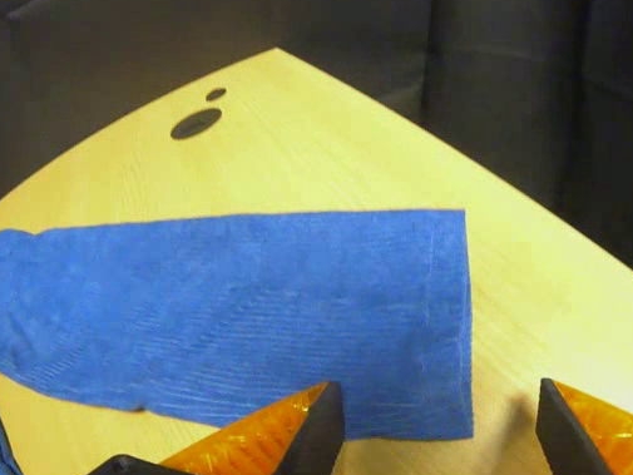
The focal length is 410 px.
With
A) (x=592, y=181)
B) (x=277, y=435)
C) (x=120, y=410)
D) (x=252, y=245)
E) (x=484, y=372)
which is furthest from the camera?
(x=592, y=181)

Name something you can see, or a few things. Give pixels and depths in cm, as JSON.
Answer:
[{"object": "cuff", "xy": [444, 332], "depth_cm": 16.0}, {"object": "sleeve", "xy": [204, 306], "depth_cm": 20.8}]

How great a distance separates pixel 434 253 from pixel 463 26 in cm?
52.1

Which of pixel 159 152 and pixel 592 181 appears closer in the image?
pixel 159 152

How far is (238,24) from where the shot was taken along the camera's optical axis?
451 mm

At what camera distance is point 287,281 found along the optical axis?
203mm

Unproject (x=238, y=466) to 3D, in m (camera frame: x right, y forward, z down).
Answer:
(-0.024, 0.085, 0.064)

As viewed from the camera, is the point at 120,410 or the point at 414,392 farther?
the point at 120,410

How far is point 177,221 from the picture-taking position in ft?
0.87

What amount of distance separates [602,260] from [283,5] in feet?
1.67

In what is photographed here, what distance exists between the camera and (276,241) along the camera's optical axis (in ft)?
0.74

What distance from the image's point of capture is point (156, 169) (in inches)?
13.01

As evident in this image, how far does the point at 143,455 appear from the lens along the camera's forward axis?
0.16 m

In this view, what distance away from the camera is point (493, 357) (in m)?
0.14

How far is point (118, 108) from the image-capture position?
1.516 feet

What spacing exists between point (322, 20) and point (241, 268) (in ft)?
1.51

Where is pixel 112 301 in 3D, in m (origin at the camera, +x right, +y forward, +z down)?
(-0.136, 0.233, 0.044)

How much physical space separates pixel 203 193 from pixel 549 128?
0.53 meters
